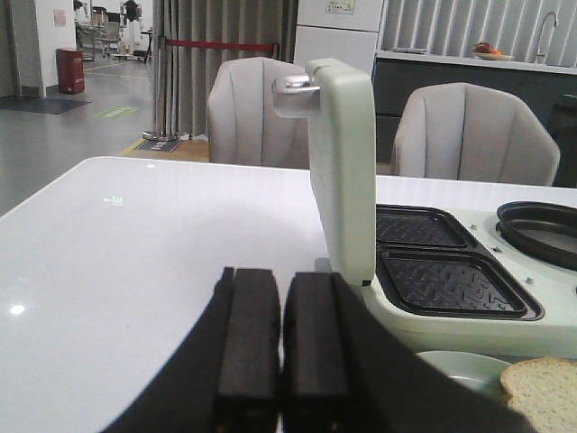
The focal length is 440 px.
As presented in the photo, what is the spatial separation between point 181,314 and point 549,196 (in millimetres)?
788

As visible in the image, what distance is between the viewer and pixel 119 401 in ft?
1.082

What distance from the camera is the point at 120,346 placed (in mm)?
383

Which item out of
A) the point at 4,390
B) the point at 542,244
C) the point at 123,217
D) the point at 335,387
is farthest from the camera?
the point at 123,217

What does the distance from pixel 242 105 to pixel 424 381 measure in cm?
169.6

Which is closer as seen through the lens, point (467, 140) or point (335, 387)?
point (335, 387)

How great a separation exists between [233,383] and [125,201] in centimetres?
65.7

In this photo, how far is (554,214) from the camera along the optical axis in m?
0.585

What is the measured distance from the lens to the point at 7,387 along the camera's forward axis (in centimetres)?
33.2

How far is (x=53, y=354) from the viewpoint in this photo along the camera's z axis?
14.45 inches

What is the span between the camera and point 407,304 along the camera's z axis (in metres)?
0.379

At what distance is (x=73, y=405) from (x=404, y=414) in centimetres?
33.4

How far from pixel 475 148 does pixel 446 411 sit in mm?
1460

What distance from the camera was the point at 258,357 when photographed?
81 millimetres

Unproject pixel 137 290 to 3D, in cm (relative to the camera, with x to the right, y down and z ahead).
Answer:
(-15.9, 9.8, 46.5)

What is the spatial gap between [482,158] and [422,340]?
1.162 meters

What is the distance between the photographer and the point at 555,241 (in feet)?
1.757

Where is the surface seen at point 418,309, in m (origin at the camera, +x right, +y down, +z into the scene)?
(0.109, 0.095, 0.374)

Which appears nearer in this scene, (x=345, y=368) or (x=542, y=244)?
(x=345, y=368)

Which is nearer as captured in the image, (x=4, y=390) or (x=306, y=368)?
(x=306, y=368)

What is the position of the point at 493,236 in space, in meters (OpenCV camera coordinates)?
(0.239, 0.047, 0.520)

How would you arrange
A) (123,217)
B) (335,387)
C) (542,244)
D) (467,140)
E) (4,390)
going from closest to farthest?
(335,387), (4,390), (542,244), (123,217), (467,140)

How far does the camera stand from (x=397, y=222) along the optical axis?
0.552 m
